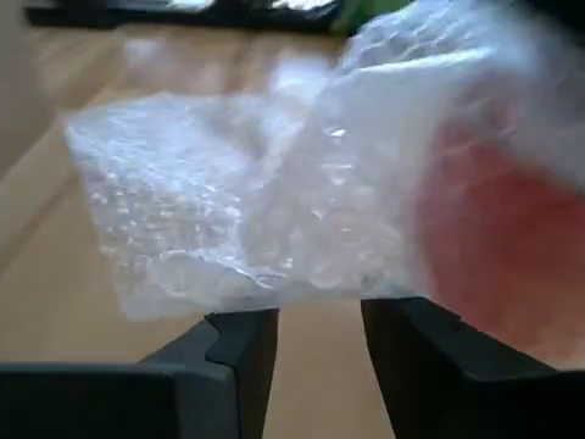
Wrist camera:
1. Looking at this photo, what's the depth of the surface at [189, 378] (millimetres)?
34 millimetres
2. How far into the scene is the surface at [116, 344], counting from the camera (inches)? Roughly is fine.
7 inches
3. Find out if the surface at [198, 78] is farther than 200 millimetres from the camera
yes
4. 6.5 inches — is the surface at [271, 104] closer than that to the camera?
no
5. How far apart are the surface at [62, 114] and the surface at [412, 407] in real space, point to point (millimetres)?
376 millimetres
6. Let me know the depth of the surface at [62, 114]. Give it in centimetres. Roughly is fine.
35 centimetres
